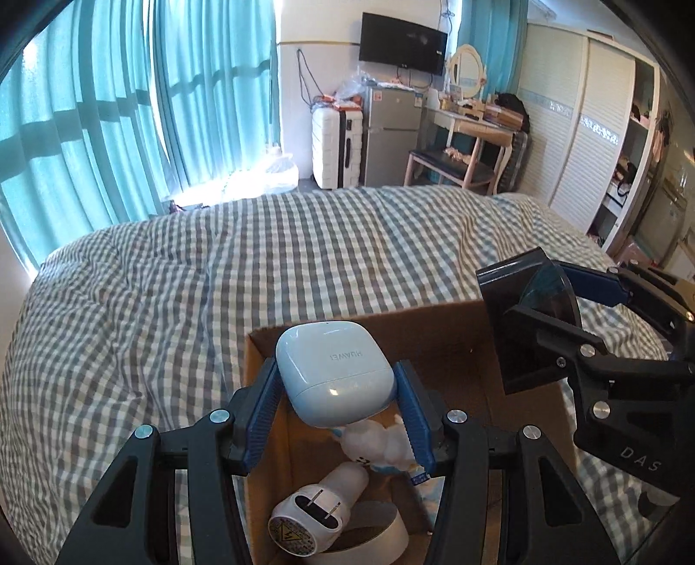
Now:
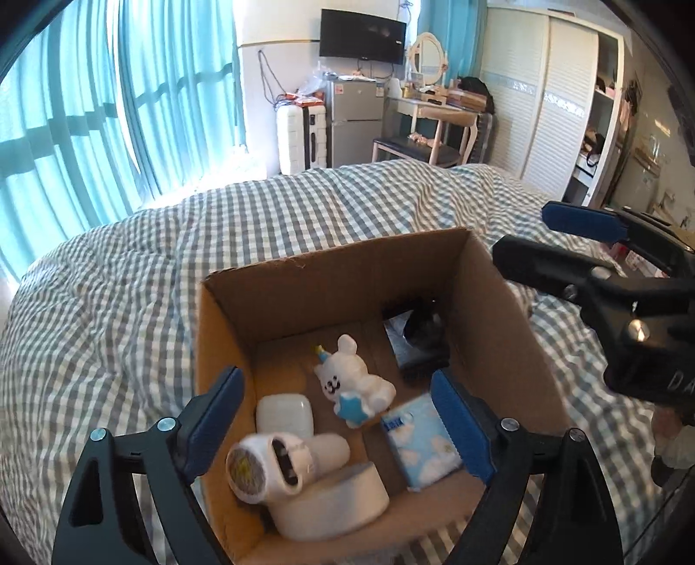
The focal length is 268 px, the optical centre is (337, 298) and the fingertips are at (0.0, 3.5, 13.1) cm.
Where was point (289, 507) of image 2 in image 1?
[322, 555]
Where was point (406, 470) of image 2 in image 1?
[428, 516]
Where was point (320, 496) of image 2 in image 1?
[352, 549]
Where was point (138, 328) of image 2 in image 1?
[166, 350]
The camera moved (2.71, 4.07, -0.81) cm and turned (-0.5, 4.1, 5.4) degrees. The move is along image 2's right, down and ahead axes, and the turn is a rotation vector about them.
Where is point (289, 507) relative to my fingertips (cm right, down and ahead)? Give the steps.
Same point in image 1: (322, 555)
Lens distortion: too large to triangulate
Depth by eye ≈ 12.0 cm
Right of the camera ≈ -2.8 cm
Down from the camera ≈ 12.3 cm
From the fingertips = (right, down, depth) − fingertips = (-2.8, 12.3, 12.0) − (0.0, 3.5, 13.1) = (-2.8, 8.8, -1.1) cm
Between the fingers? no
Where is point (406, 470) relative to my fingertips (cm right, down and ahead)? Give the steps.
Same point in image 1: (428, 516)
Lens distortion: too large to triangulate
Depth by eye ≈ 17.8 cm
Right of the camera ≈ 5.6 cm
Down from the camera ≈ 13.8 cm
From the fingertips = (right, down, depth) − fingertips = (5.6, 13.8, 17.8) − (0.0, 3.5, 13.1) = (5.6, 10.3, 4.7) cm
Between the fingers? no
